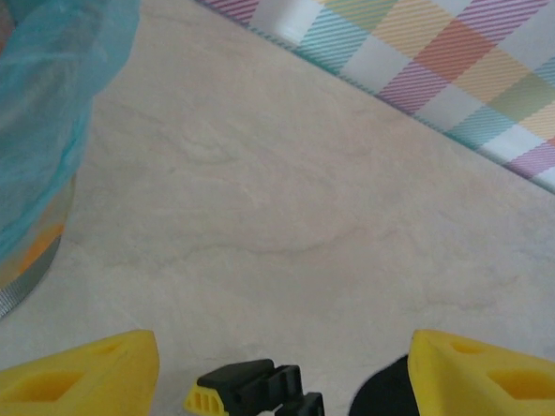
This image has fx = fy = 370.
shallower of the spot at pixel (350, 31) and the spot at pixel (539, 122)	The spot at pixel (350, 31).
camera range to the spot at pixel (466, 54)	0.588 metres.
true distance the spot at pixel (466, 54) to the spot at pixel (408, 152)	0.177 metres.
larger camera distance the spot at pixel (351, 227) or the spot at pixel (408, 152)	The spot at pixel (408, 152).
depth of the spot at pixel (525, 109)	0.664 metres.
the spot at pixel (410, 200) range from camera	0.588 metres.
